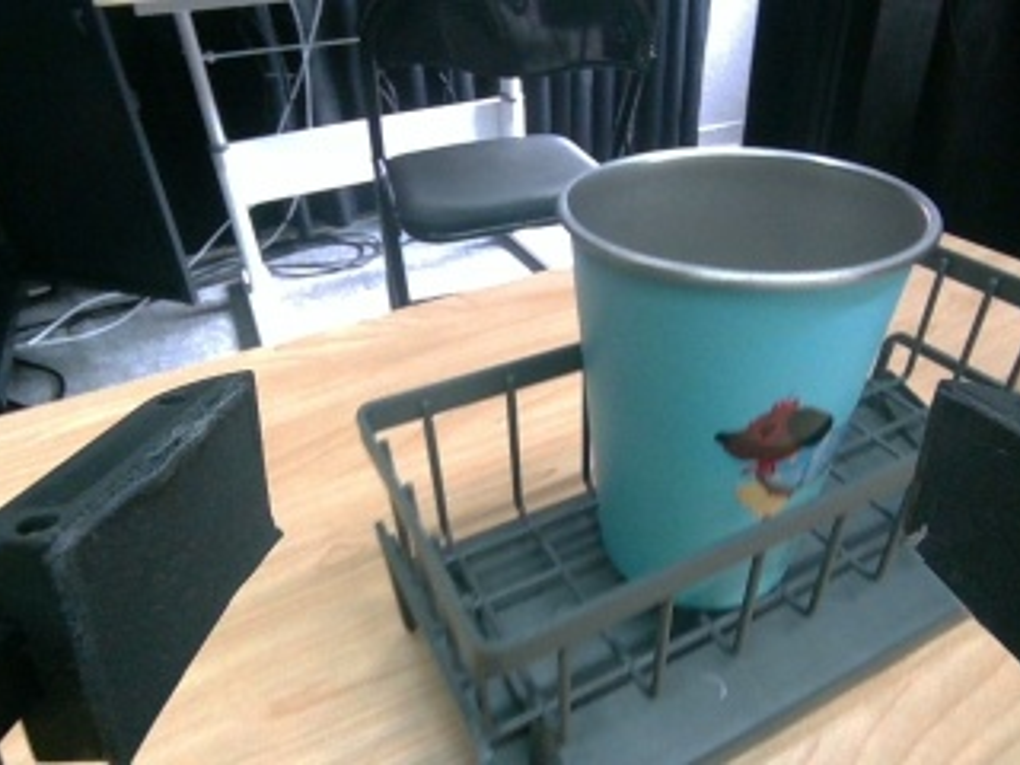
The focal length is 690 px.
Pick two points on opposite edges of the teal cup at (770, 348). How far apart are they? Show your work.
Actual span: about 6.7 cm
Endpoints: (588, 371), (885, 334)
Span in the image = sqrt((885 - 588)^2 + (371 - 334)^2) = 299 px
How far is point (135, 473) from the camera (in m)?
0.065
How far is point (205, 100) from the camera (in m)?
1.493
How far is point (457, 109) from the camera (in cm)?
179.3
